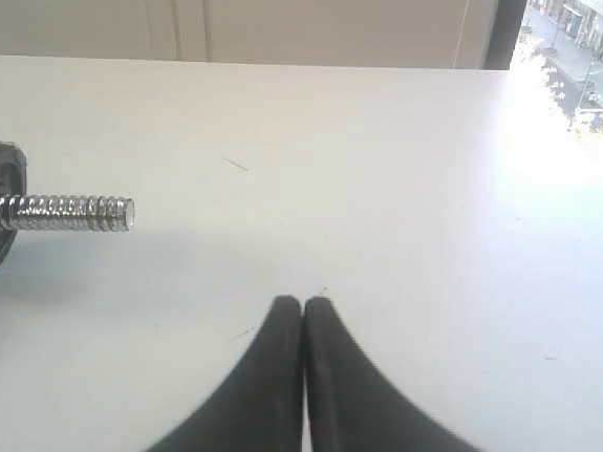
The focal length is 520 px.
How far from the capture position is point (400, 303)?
32.7 centimetres

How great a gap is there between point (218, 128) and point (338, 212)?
6.69 inches

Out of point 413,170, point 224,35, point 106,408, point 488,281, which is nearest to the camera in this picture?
point 106,408

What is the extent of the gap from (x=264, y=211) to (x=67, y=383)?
0.587ft

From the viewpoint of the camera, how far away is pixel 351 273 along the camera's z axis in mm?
346

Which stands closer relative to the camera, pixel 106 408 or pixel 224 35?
pixel 106 408

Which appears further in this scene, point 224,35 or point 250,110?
point 224,35

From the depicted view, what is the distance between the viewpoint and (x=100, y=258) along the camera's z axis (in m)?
0.346

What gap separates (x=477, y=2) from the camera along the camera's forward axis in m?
0.744

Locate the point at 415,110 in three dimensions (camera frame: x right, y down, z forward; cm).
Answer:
(12.2, -12.4, 55.0)

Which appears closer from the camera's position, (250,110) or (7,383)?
(7,383)

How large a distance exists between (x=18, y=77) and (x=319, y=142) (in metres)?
0.355

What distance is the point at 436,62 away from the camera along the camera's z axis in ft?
2.651

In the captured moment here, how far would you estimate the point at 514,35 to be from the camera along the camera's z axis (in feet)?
2.641

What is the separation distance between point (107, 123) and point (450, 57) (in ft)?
1.785

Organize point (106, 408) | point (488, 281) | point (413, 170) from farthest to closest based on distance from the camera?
1. point (413, 170)
2. point (488, 281)
3. point (106, 408)

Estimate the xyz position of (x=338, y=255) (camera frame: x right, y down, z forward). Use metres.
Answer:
(0.025, 0.020, 0.359)

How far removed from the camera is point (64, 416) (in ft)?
0.844

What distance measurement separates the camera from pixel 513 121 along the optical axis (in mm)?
540

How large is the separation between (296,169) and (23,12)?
60.3 centimetres

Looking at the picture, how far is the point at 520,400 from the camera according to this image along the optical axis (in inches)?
10.90

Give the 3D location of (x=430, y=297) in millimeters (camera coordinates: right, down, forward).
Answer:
(81, 45, 332)

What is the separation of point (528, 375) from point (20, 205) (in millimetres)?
298
